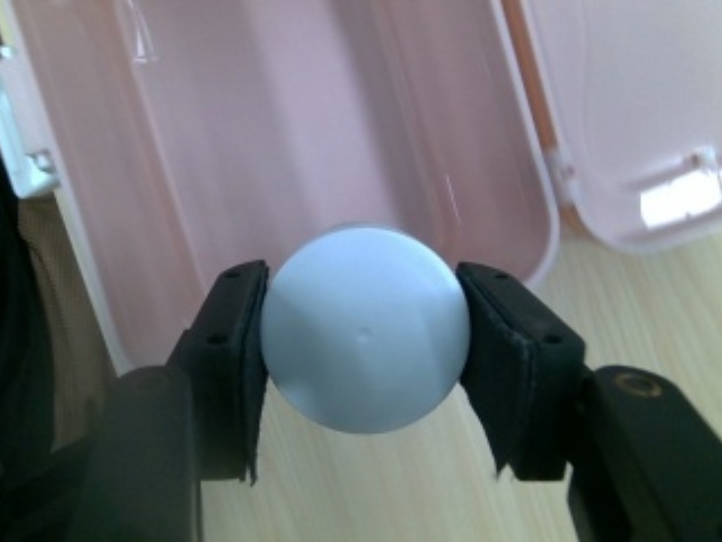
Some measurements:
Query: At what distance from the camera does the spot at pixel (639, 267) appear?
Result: 32.4cm
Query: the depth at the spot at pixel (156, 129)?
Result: 27.9cm
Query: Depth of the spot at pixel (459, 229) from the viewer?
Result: 30.6cm
